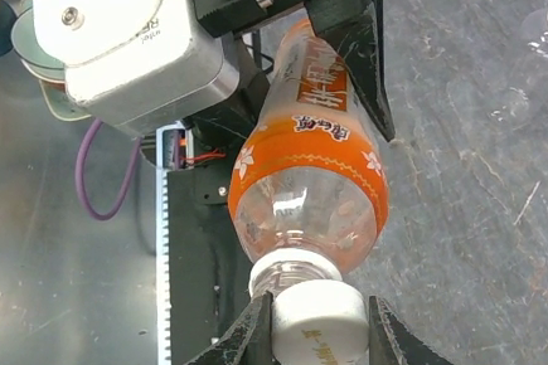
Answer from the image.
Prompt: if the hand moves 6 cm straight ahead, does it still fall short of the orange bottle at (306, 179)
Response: No

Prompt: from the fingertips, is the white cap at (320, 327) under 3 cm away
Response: Yes

